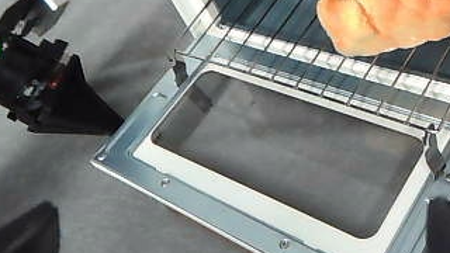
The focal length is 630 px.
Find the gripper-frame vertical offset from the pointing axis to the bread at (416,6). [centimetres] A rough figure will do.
The up/down move of the end effector in its own frame that lines it up with the bread at (416,6) is 4 cm down.
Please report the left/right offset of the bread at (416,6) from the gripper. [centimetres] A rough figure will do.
12 cm to the right to line up with the bread at (416,6).
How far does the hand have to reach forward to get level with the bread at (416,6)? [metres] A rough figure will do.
Around 0.31 m forward.
